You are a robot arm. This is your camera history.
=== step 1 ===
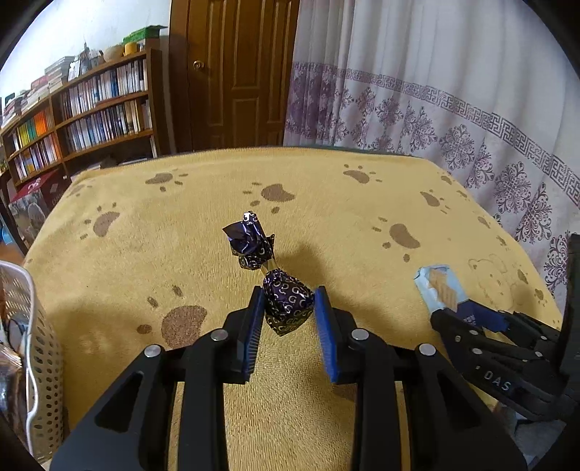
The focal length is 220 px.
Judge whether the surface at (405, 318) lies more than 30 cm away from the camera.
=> no
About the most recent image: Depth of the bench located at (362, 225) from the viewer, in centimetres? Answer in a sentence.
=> I'd estimate 25.1 cm.
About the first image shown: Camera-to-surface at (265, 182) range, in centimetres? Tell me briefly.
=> Maybe 29.8 cm.
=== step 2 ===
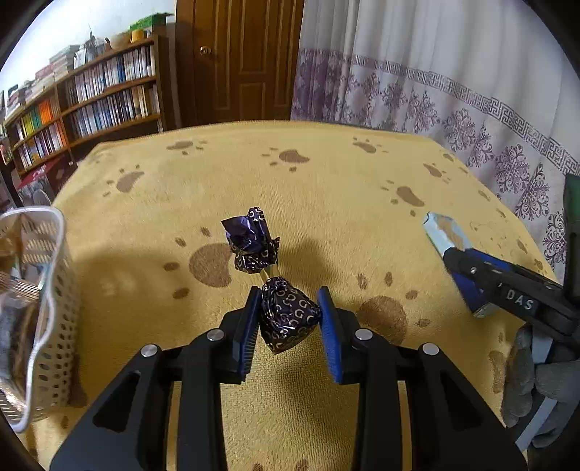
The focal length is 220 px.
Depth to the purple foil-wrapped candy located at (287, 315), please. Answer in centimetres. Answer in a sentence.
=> It's roughly 10.1 cm from the lens.
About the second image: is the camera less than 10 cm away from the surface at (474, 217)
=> no
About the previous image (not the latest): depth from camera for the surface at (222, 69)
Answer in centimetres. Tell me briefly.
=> 109.1 cm.
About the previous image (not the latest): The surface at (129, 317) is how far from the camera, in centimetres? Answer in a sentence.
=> The surface at (129, 317) sits about 14.0 cm away.
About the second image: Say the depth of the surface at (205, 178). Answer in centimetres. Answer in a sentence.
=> It's about 24.3 cm away.
